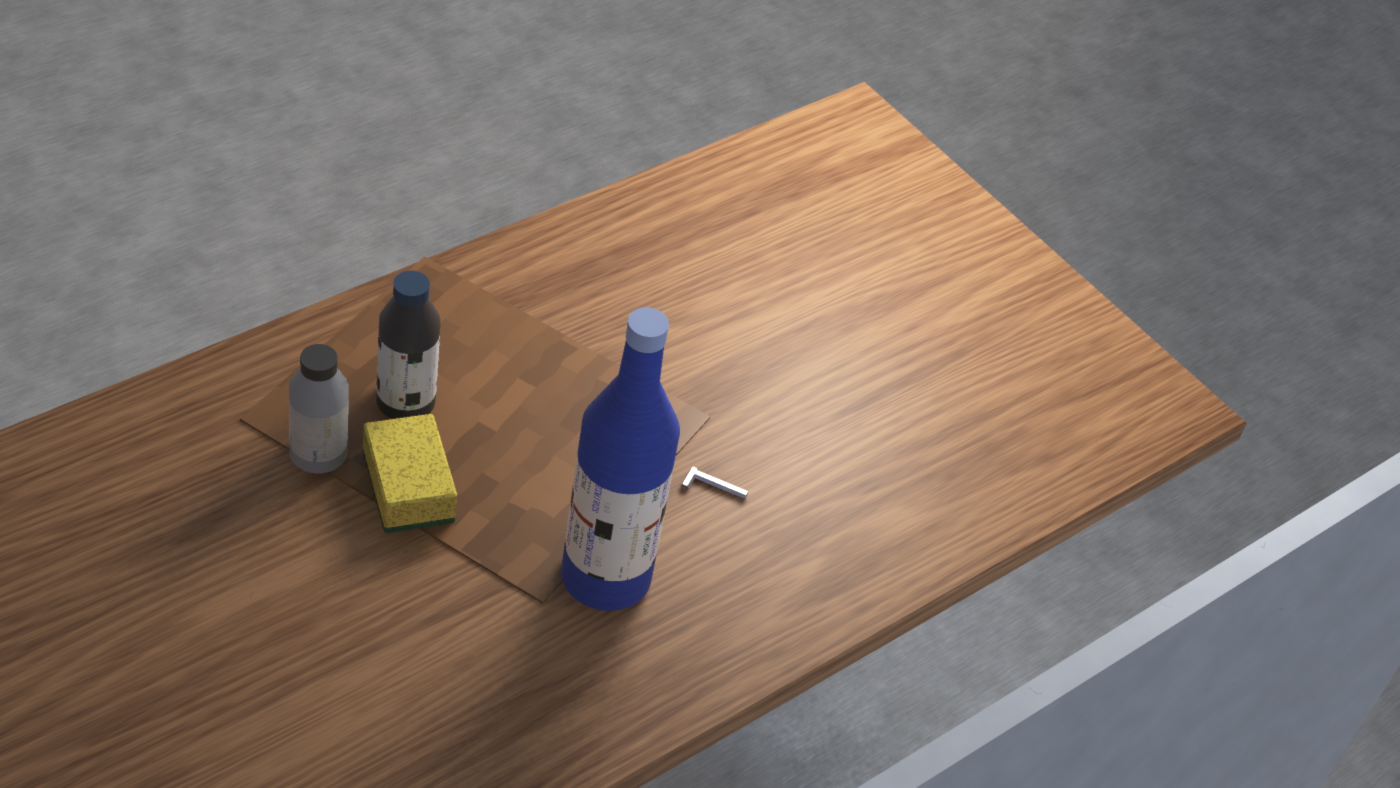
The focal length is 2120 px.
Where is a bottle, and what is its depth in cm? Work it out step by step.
Position in the image: (408, 349)
Edges: (378, 343), (438, 346)
Apparent span = √((438 − 378)² + (346 − 343)²) = 60 px
True span ≈ 5.0 cm
Depth = focal length × true span / apparent span = 2120 × 5.0 / 60 = 176.7 cm
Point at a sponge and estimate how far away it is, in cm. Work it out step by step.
Position in the image: (409, 473)
Edges: (395, 419), (424, 526)
Apparent span = √((424 − 395)² + (526 − 419)²) = 111 px
True span ≈ 9.8 cm
Depth = focal length × true span / apparent span = 2120 × 9.8 / 111 = 187.2 cm
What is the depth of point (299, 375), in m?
1.735
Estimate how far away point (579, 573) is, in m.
1.718
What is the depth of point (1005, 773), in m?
1.407
